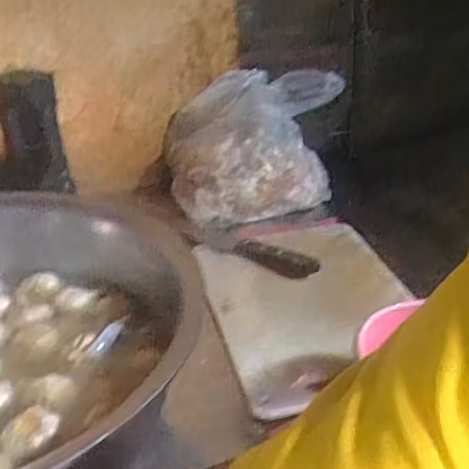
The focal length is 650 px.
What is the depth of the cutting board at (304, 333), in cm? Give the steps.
Opposite edges: (232, 365), (413, 294)
Real size ≈ 24.0 cm
Size in pixels = √((413 - 232)² + (365 - 294)²) = 194 px
Distance = focal length · real size / size in pixels = 650 · 24.0 / 194 = 80.4 cm
